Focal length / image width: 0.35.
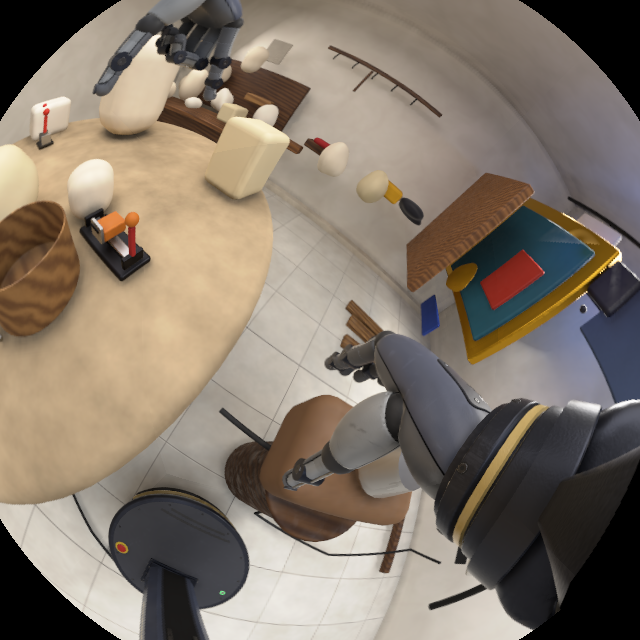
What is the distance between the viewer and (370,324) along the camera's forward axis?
77.40 inches

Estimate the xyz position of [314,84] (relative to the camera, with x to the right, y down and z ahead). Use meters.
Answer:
(-0.058, -2.475, 1.463)

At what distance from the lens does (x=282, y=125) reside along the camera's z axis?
1.75 metres

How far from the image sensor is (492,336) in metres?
1.10

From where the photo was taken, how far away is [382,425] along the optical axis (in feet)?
0.28

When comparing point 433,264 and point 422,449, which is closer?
point 422,449

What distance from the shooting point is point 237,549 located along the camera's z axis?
1.572 ft

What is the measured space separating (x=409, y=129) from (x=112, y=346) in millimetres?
2635

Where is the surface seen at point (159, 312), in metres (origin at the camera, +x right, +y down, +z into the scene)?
(-0.305, -0.014, 0.357)

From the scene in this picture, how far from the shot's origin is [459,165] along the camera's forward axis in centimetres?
161.7

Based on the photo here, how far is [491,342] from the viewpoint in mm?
1086

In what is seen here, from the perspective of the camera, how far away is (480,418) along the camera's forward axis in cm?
6.3

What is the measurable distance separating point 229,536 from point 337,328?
152.8cm

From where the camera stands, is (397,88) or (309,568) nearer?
(309,568)

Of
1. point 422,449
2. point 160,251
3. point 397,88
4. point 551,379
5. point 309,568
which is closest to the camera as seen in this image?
point 422,449

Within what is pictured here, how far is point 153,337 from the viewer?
12.97 inches

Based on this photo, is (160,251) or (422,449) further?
(160,251)

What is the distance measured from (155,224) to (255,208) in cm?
35.4

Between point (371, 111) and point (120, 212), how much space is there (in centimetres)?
239.0

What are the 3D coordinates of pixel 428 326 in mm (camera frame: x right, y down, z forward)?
(880, 53, 1699)

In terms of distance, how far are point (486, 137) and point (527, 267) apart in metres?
1.53

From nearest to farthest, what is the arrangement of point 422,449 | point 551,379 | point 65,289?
point 422,449 → point 65,289 → point 551,379

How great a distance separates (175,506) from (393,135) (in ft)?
9.89
